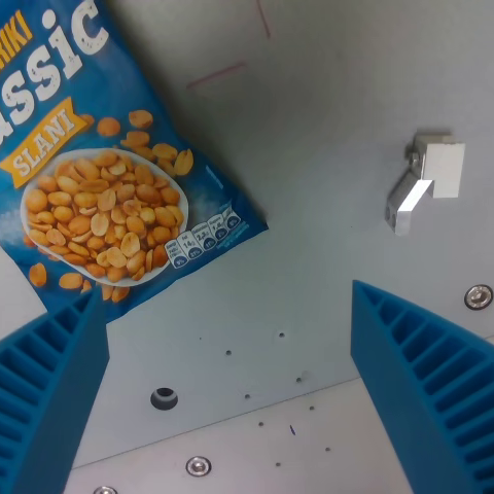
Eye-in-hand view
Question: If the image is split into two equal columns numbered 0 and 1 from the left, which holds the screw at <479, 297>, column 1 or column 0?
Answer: column 1

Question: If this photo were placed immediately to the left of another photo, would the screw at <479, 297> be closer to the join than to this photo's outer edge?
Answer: yes

